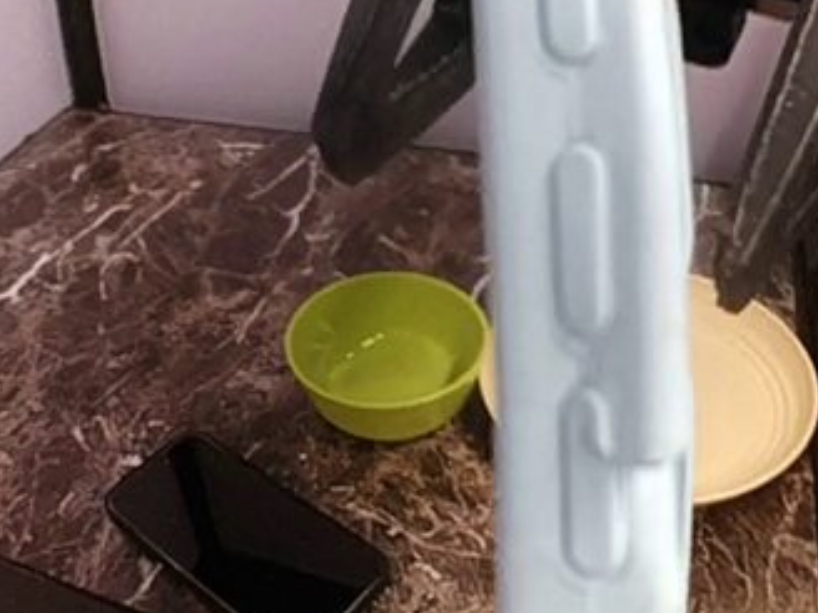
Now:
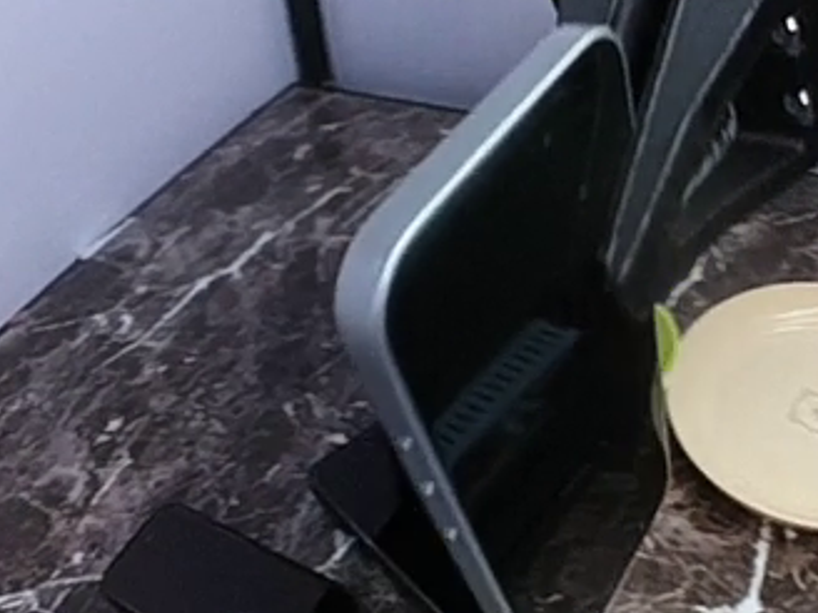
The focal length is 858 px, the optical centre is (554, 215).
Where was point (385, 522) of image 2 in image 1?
[192, 544]
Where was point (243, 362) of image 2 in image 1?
[26, 388]
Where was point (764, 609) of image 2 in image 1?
hidden
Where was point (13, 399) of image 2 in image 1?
out of view
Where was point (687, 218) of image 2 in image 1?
moved
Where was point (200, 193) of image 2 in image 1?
out of view
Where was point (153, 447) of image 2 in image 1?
out of view
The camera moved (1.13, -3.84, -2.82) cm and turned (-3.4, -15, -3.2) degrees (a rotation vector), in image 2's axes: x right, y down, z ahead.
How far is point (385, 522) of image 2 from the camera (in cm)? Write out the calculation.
Match in image 1: (192, 544)
Lens distortion: too large to triangulate
Estimated depth: about 45.0 cm
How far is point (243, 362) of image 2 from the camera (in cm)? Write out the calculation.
Match in image 1: (26, 388)
Lens distortion: too large to triangulate
Estimated depth: about 56.8 cm
